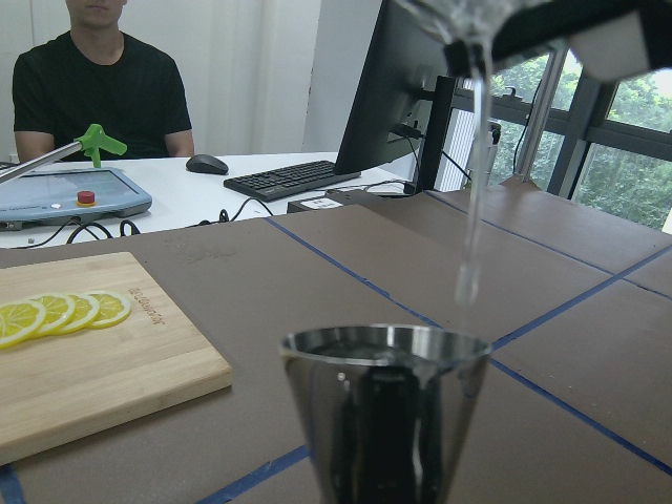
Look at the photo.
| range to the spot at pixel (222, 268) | 582 mm |
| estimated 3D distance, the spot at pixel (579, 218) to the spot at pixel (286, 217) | 658 mm |
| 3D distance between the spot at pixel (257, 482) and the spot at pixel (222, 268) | 308 mm |
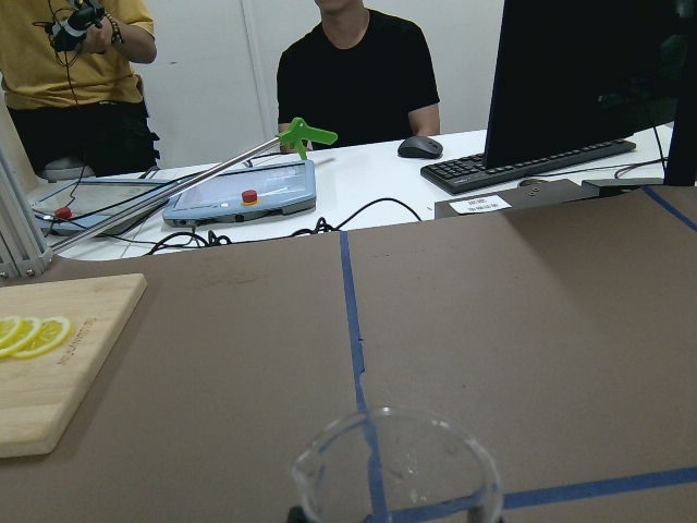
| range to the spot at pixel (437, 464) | 325 mm |
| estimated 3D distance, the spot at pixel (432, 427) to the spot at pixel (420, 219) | 576 mm |
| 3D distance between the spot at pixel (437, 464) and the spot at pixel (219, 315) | 281 mm |
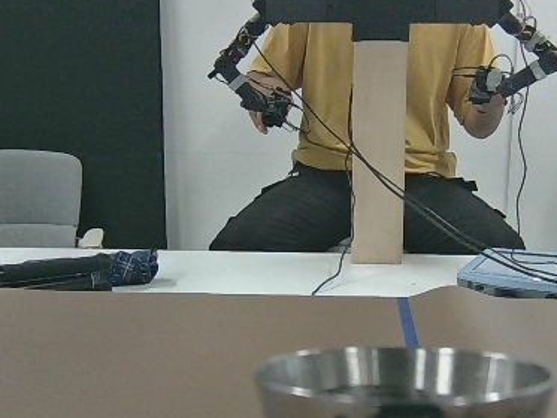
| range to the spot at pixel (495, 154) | 2493 mm |
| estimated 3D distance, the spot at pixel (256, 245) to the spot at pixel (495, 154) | 1368 mm |
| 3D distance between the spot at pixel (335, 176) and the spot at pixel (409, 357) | 1374 mm |
